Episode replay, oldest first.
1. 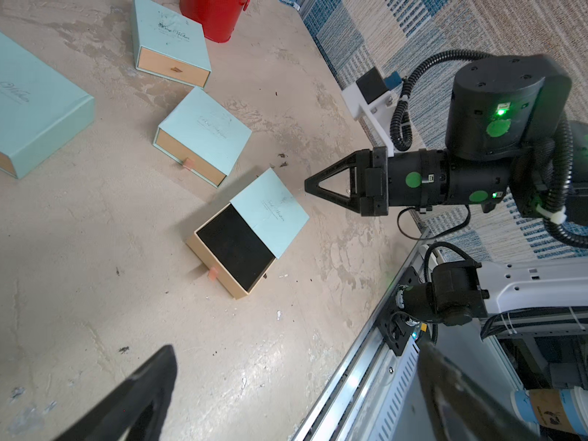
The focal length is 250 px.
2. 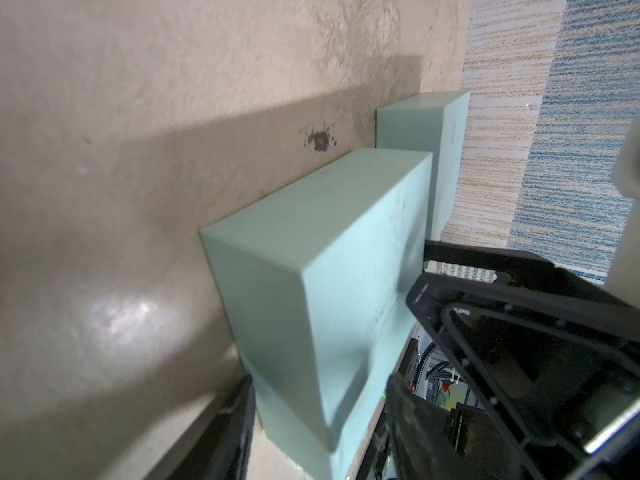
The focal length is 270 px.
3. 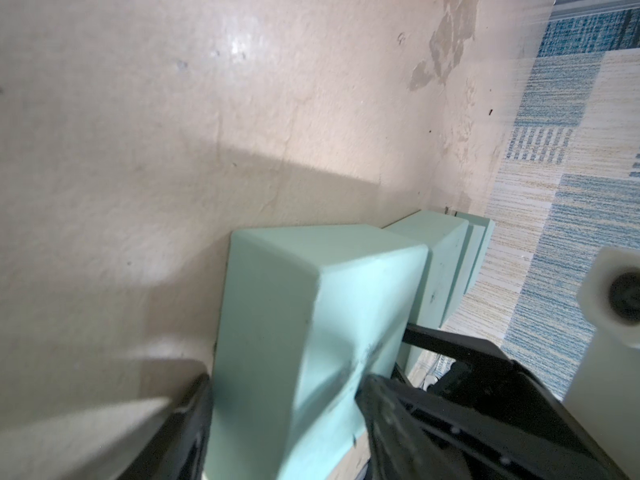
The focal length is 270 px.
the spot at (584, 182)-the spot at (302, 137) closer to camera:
The spot at (302, 137)
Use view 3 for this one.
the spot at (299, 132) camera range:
0.094 metres
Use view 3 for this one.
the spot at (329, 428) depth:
0.097 metres
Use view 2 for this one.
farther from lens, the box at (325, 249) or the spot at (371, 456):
The spot at (371, 456)
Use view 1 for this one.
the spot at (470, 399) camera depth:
0.074 metres
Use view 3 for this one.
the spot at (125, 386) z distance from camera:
0.067 metres
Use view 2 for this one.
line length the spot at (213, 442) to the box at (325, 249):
0.053 metres
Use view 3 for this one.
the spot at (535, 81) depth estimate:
0.583 metres
